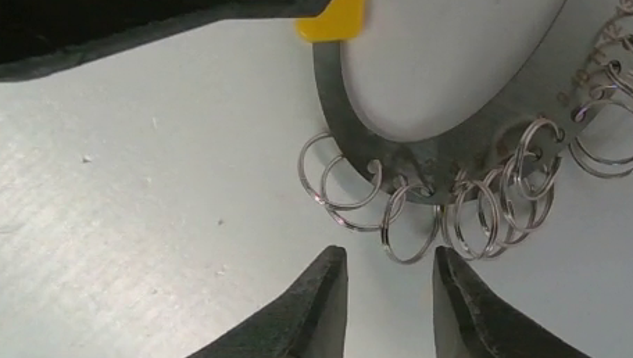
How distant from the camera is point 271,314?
0.101 meters

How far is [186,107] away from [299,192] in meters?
0.036

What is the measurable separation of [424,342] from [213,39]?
0.103 metres

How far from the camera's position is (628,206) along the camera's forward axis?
16.7cm

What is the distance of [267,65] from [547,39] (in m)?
0.077

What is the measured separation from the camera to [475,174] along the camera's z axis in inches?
6.48

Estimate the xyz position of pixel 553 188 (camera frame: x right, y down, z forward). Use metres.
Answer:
(0.069, 0.003, 0.166)

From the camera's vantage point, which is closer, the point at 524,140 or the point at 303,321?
the point at 303,321

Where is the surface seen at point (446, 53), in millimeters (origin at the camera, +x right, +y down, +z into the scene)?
(35, -34, 159)

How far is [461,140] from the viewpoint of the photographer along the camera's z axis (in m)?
0.163

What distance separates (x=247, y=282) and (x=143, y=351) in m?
0.035

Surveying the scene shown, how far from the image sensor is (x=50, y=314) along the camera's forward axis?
6.70 inches

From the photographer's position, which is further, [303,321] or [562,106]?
[562,106]

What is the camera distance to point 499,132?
16.3cm

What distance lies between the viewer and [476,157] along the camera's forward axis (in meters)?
0.164

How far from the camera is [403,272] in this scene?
17.0cm

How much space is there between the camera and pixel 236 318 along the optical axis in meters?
0.171

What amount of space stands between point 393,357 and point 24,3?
137 mm

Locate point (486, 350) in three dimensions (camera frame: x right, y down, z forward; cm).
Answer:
(2.4, 2.5, 8.3)

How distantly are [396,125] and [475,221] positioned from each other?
3.6cm
